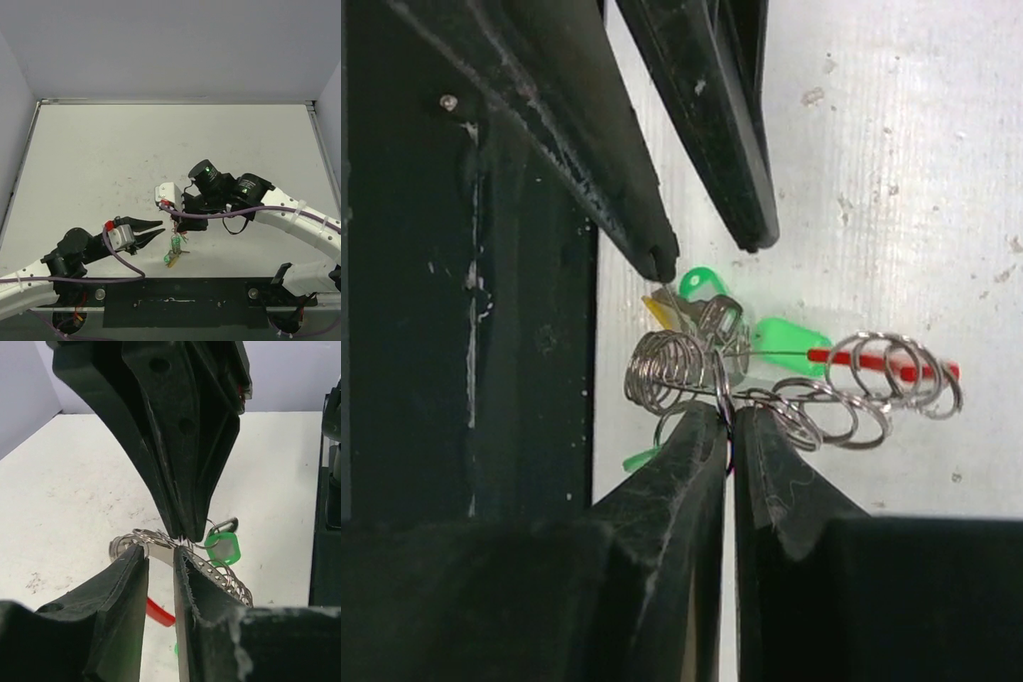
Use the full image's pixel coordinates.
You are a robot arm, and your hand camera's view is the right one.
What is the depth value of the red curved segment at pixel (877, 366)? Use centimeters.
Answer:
30.8 cm
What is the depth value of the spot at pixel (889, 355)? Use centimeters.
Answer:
30.4 cm
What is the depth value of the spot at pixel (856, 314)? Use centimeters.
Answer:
31.3 cm
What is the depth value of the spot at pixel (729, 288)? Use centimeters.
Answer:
32.2 cm
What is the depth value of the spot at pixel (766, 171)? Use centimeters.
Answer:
11.0 cm
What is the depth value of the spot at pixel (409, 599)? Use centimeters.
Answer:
3.3 cm
